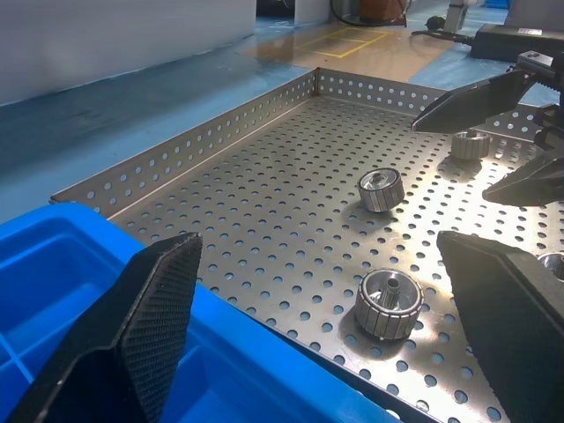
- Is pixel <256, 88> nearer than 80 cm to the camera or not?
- Yes.
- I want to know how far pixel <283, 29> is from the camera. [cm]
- 90.3 cm, roughly.
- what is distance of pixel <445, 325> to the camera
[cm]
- Pixel <445, 325> sits about 20.3 cm away.
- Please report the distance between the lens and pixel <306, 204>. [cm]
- I'd estimate 30.3 cm.
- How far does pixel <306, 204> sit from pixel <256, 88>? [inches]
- ~12.2 in
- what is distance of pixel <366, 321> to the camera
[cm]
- Maybe 19.6 cm.
